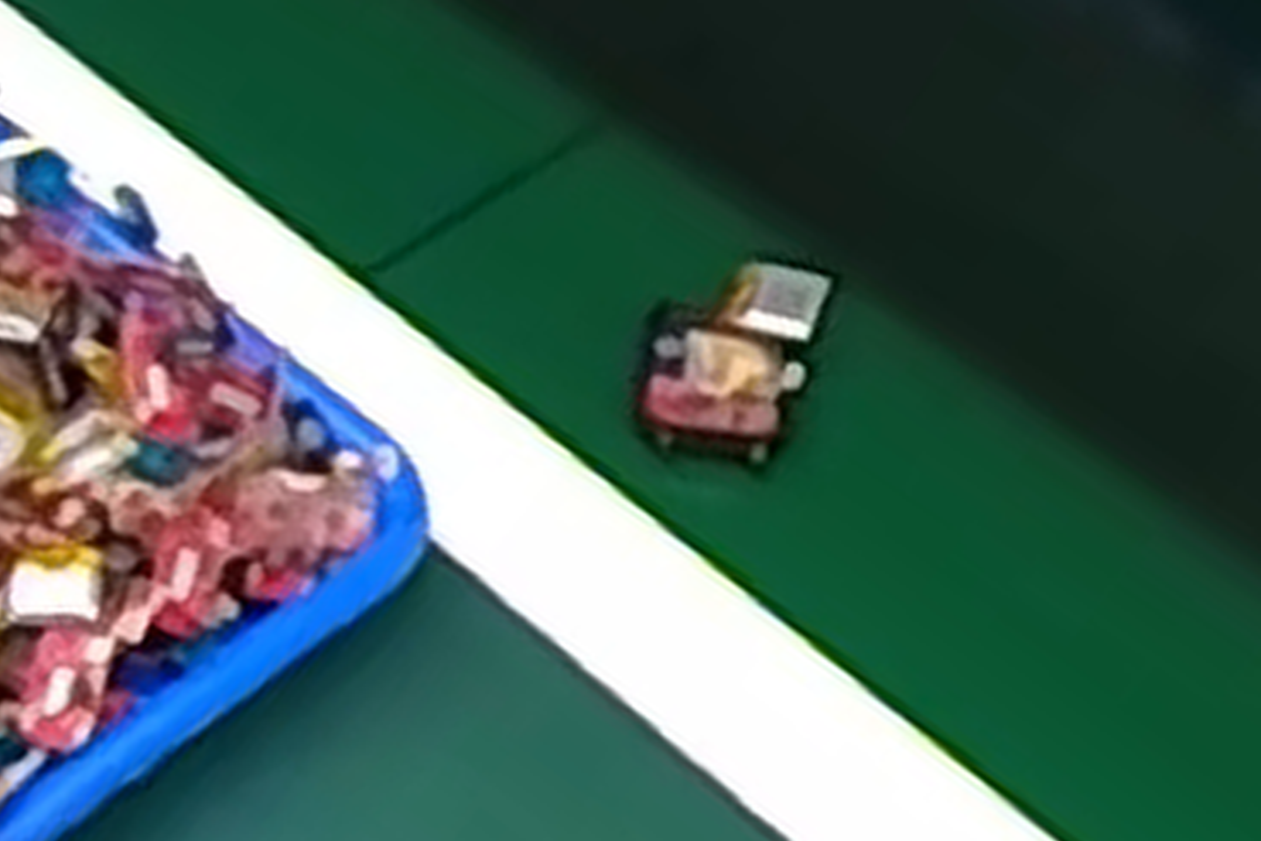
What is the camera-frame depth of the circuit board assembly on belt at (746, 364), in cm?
65.8
